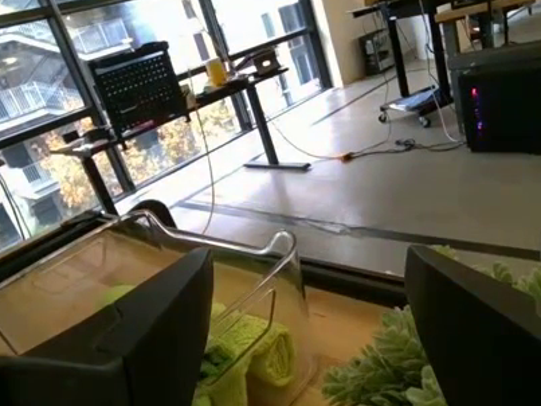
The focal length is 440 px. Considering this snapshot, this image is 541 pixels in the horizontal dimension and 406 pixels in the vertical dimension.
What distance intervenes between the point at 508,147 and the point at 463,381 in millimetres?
2746

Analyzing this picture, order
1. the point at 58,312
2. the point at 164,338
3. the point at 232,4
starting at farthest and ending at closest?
the point at 232,4
the point at 58,312
the point at 164,338

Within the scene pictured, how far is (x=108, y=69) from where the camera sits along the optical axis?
194.8cm

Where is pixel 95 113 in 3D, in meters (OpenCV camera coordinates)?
(-1.350, -0.691, 3.338)

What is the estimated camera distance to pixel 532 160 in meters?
2.302

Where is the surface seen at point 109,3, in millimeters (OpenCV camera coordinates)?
(-1264, -1563, 3351)

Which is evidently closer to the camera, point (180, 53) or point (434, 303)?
point (434, 303)

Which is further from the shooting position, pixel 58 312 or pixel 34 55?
pixel 34 55

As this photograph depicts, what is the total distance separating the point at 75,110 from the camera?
3258 mm

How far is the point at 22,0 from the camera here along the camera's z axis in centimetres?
297.3

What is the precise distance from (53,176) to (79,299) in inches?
117.14

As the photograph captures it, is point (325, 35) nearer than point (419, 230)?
No

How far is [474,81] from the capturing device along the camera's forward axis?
8.137ft

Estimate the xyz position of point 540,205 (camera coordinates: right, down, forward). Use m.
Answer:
(1.199, 0.009, 1.928)

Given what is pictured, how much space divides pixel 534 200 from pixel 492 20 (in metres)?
1.286

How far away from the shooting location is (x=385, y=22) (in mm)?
3219

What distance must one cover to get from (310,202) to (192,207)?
3.096ft

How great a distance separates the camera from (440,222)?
202.7 cm

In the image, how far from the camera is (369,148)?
3.161 metres

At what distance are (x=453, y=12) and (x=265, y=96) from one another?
2305 mm

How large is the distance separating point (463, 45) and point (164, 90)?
6.732 feet

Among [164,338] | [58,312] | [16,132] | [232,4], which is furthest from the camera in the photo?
[232,4]

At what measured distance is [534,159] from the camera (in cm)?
230.8
